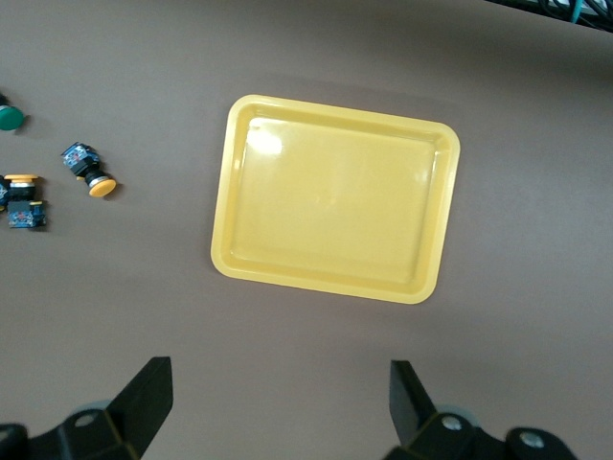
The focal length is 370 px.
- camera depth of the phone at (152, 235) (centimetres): no phone visible
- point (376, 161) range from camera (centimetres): 55.7
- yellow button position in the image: (88, 170)
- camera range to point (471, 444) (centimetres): 9.7
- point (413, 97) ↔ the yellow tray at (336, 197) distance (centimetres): 18.8
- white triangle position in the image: can't see any white triangle
